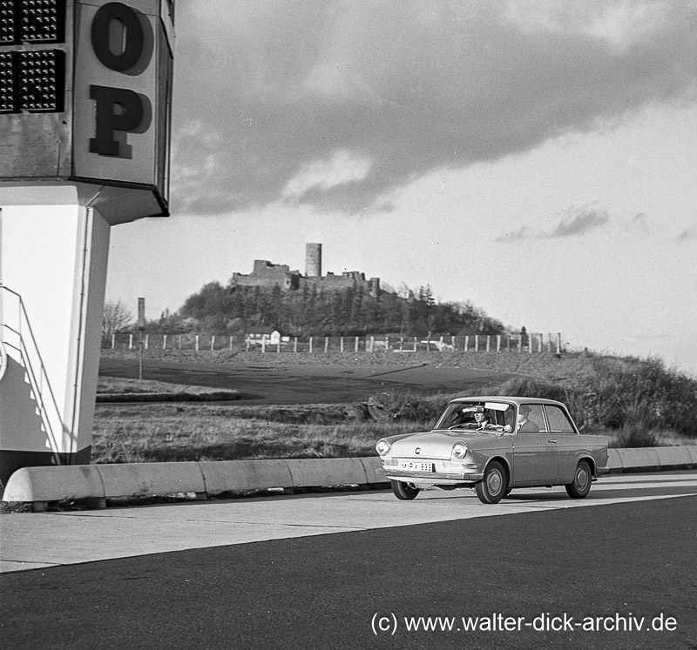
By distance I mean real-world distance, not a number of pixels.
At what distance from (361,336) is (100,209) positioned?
28.7 m

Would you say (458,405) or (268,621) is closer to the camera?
(268,621)

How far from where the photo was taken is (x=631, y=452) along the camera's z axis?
83.7ft

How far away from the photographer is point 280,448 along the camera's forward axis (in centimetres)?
2852

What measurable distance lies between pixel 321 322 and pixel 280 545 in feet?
116

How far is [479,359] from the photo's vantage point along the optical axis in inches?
1731

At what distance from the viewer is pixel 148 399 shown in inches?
1307

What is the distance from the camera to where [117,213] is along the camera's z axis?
17.1 m

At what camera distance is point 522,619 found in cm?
669

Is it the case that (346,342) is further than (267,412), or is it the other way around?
(346,342)

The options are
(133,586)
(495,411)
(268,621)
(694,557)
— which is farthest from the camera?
(495,411)

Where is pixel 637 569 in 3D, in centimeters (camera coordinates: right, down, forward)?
(257, 218, 892)

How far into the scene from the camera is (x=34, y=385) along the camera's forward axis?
53.0 ft

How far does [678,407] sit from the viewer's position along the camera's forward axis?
42438 millimetres

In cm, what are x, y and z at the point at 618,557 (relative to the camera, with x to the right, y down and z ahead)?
(261, 225, 967)

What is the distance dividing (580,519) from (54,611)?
26.8ft

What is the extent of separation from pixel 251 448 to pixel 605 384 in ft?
61.4

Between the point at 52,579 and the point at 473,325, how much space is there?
42234 millimetres

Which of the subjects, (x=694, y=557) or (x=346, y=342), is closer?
(x=694, y=557)

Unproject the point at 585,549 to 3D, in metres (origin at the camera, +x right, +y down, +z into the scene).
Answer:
(2.40, 2.28, 10.15)

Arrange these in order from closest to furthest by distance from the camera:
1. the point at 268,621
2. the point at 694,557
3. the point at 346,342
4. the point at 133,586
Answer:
the point at 268,621 < the point at 133,586 < the point at 694,557 < the point at 346,342

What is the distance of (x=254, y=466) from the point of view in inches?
674

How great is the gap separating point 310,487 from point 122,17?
8.65 meters
